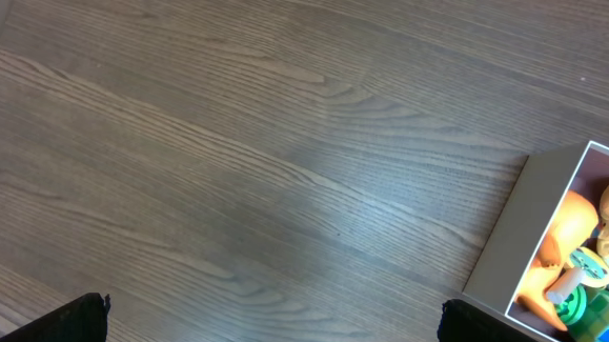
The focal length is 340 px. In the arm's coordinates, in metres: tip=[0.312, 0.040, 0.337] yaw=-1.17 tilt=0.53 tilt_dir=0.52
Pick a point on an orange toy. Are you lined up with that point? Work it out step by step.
Orange toy: at (574, 221)
Going straight down, the gripper lands at: (292, 236)
Error right in the picture ≈ 0.296 m
Error up in the picture ≈ 0.024 m
Picture right, in the arm's axes = (cos(yaw), sin(yaw)) = (cos(-1.17), sin(-1.17)) = (0.390, -0.921)
Picture up, in the arm's axes = (-sin(yaw), cos(yaw)) = (0.921, 0.390)
Move = error right × picture right + error up × picture up = 0.296 × (0.390, -0.921) + 0.024 × (0.921, 0.390) = (0.138, -0.263) m
Target = tip + move = (0.312, 0.040) + (0.138, -0.263) = (0.450, -0.223) m
Distance to move = √(0.138² + (-0.263)²) = 0.297 m
Lined up (within 0.02 m)? 0.297 ≥ 0.02, so no
